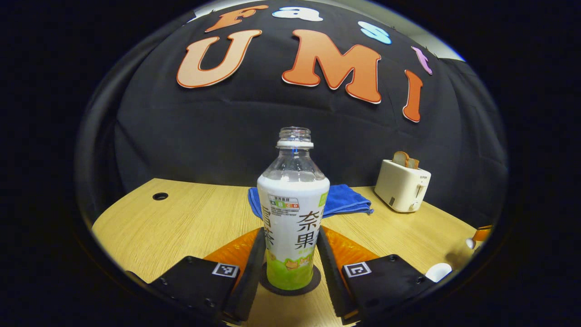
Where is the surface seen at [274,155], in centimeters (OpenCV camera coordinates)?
(-5.4, -4.1, 48.5)

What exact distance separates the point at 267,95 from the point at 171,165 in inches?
18.48

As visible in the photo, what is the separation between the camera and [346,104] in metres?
0.439

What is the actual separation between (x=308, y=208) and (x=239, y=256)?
0.224 ft

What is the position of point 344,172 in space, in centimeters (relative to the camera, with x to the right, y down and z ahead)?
(21.5, 2.8, 55.3)

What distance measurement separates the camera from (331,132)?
476 mm

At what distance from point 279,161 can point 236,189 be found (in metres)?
0.423

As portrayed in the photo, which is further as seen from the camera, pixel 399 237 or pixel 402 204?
pixel 402 204

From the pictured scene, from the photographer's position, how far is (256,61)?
341 mm

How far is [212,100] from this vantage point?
1.237 feet

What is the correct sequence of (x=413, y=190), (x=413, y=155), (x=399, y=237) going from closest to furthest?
(x=399, y=237), (x=413, y=190), (x=413, y=155)

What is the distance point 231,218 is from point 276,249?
254mm

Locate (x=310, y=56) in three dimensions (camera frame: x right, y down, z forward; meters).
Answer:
(0.066, -0.411, 0.347)

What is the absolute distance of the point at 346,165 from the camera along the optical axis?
542 millimetres

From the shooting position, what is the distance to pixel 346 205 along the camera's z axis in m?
0.390

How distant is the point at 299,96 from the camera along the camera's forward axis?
16.21 inches

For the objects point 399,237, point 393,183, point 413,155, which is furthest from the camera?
point 413,155

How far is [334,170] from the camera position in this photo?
0.542m

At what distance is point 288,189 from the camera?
9.3 centimetres

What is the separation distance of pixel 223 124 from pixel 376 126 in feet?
1.868

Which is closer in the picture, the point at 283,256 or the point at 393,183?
the point at 283,256

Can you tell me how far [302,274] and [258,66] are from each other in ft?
1.836

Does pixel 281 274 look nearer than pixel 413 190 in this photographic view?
Yes
